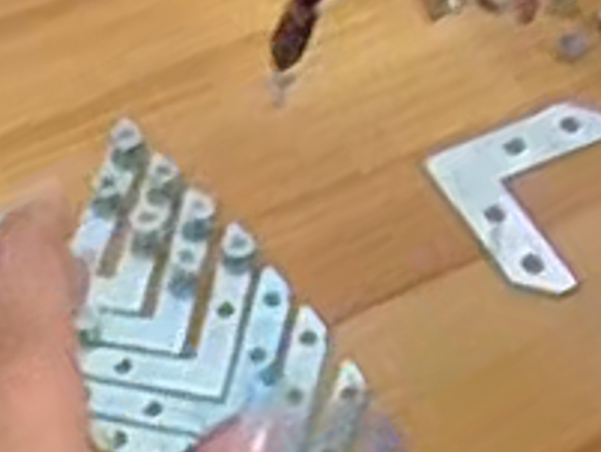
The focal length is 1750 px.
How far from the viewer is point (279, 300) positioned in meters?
0.360

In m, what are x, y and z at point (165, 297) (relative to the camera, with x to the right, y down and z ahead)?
(-0.027, 0.015, 0.360)

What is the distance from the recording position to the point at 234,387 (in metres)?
0.350

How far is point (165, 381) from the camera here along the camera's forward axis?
1.142 ft

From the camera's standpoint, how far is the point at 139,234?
371 mm

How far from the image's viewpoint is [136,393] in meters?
0.346

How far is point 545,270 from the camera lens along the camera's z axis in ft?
1.211

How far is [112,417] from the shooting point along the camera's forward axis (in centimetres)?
34.2

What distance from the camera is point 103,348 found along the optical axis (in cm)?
35.3

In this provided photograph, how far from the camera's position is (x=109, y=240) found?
36.9cm
